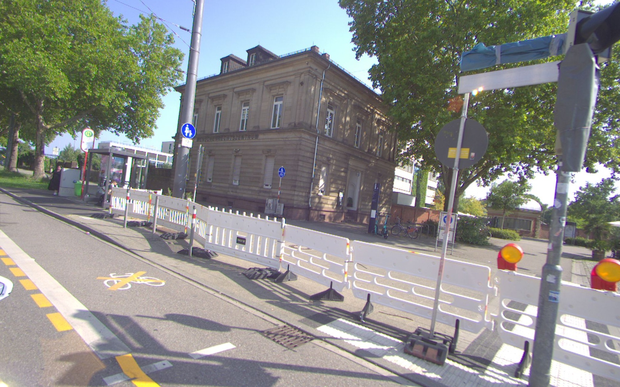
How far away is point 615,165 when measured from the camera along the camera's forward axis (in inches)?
847

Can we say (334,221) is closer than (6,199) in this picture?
No

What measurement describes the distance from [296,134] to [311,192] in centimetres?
362

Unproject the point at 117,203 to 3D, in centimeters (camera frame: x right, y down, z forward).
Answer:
(-696, 5, 1142)

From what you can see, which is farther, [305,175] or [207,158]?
[207,158]

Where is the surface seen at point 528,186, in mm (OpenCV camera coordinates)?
(22370, -1513, 32778)

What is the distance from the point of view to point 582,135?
2.65m

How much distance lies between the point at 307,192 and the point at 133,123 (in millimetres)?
23823

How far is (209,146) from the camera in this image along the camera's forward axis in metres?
25.6

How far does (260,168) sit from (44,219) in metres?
12.7

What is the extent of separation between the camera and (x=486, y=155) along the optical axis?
143 inches

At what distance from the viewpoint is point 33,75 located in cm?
2343

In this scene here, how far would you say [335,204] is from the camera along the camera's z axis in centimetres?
2259

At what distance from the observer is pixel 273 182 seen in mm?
20575

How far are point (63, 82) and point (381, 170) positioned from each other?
2347 centimetres

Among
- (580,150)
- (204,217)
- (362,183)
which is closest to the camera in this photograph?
(580,150)

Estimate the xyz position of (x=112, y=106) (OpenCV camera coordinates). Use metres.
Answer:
(-16.46, -7.64, 26.39)

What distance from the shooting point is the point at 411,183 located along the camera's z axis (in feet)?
219

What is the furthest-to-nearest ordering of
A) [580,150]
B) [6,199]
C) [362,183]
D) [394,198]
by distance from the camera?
[394,198] → [362,183] → [6,199] → [580,150]

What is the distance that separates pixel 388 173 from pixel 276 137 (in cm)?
1196

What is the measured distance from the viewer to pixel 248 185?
22121mm

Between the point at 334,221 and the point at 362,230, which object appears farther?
the point at 334,221

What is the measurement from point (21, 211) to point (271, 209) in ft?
38.1
